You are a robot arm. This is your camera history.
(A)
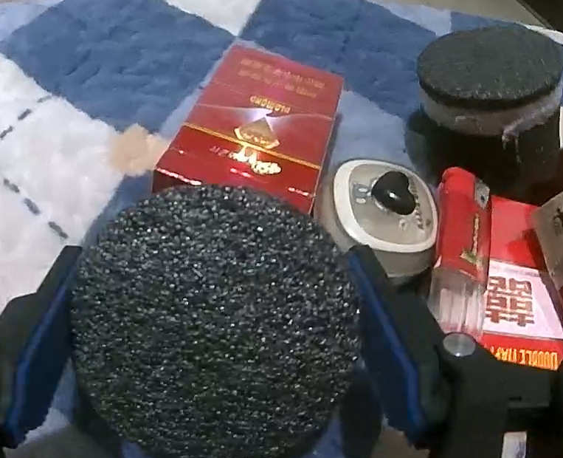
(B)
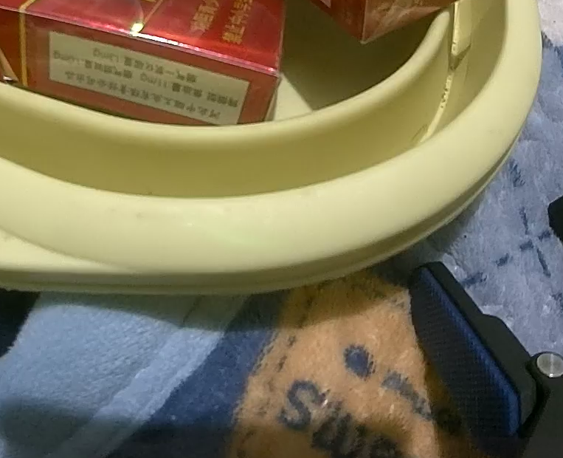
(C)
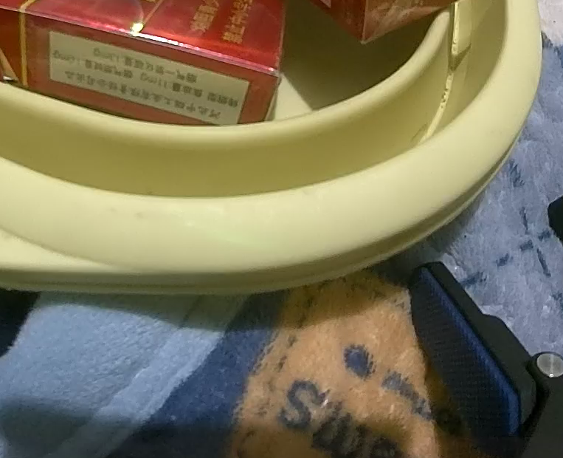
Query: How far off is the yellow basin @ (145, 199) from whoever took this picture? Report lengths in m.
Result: Approx. 0.073 m.
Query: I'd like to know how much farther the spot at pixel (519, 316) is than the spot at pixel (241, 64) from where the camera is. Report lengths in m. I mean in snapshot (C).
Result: Approx. 0.025 m.
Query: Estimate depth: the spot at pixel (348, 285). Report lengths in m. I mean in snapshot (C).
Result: Approx. 0.108 m.
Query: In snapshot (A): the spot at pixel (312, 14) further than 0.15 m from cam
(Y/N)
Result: Y.
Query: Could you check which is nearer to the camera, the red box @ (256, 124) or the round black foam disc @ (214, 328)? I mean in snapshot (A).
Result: The round black foam disc.
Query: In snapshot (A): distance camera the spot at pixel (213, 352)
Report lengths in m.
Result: Approx. 0.091 m.
